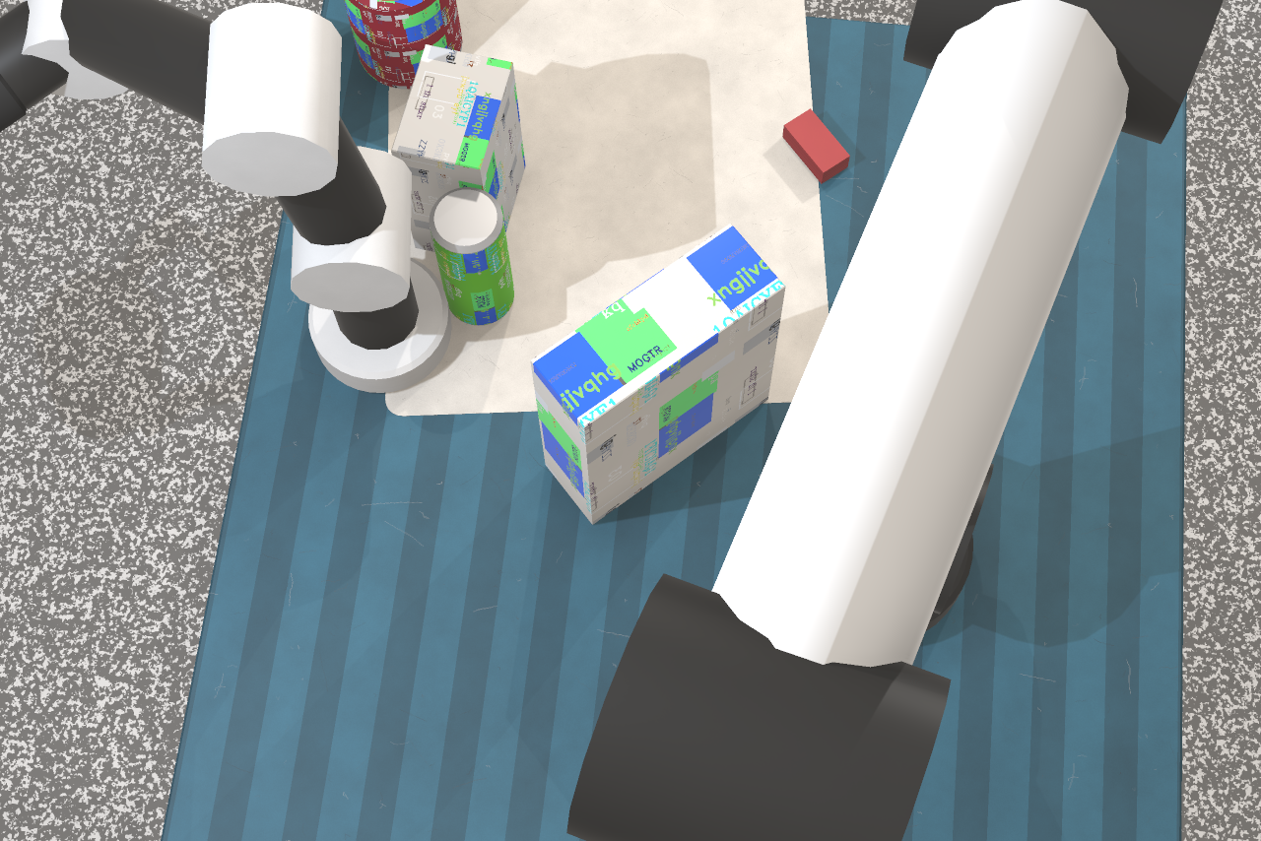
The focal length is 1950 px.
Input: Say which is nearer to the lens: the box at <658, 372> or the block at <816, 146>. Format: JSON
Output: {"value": "box"}
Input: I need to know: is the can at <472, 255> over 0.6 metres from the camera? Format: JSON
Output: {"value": true}
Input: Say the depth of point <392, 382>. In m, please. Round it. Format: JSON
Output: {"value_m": 1.5}
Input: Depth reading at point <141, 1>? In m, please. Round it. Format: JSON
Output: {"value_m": 1.3}
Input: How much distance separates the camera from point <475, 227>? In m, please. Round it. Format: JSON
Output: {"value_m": 1.4}
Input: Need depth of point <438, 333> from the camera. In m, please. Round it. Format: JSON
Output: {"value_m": 1.5}
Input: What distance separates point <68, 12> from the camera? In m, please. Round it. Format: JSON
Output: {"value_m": 1.3}
